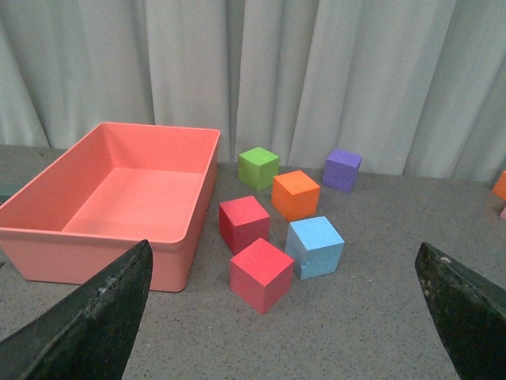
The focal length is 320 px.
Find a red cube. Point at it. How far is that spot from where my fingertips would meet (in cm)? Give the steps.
Where the fingertips would meet: pixel (284, 252), depth ≈ 10.2 cm
Red cube: pixel (261, 268), depth ≈ 38.7 cm
Forward = object depth - fingertip depth = 38.7 - 10.2 = 28.5 cm
Right of the fingertips ≈ 0.0 cm
Down from the fingertips ≈ 7.2 cm
Total distance = √(forward² + right² + down²) = √(28.5² + 0.0² + 7.2²) = 29.4 cm
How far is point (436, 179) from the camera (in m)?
0.725
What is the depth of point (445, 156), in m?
0.693
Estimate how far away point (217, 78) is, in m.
0.635
